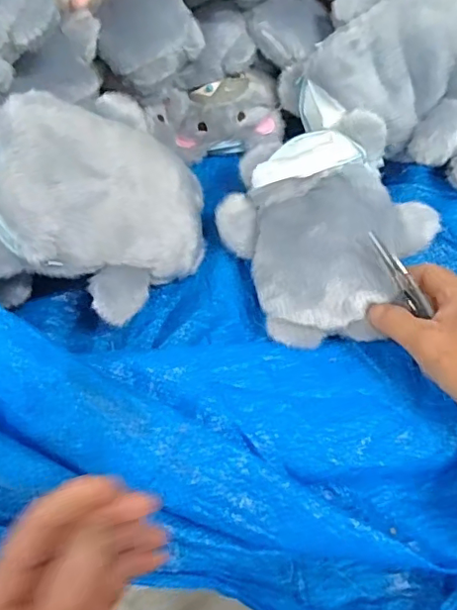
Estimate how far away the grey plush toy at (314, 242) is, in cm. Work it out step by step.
Opposite edges: (283, 143), (381, 339)
Physical size ≈ 16.9 cm
Apparent size = √((381 - 283)² + (339 - 143)²) = 219 px
Focal length ≈ 550 px
Distance from the camera = focal length · physical size / apparent size = 550 · 16.9 / 219 = 42.4 cm
